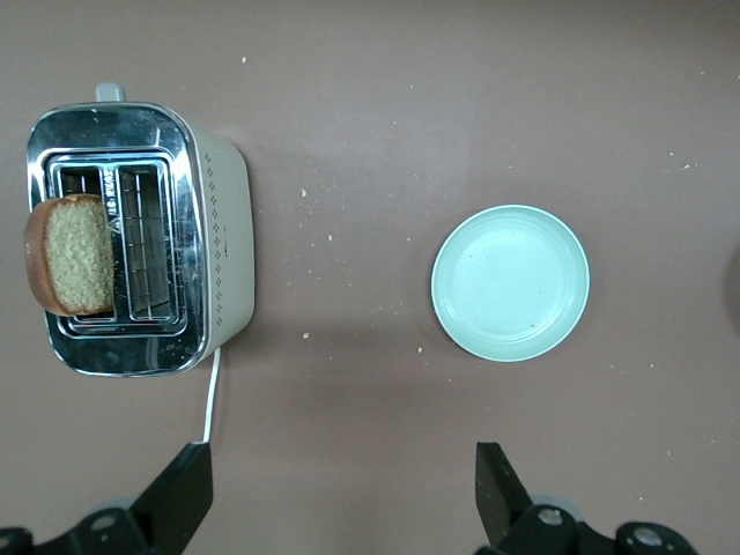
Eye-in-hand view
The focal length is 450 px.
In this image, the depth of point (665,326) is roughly 58.5 cm.
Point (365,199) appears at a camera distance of 56.6 cm.
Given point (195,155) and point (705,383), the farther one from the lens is point (705,383).
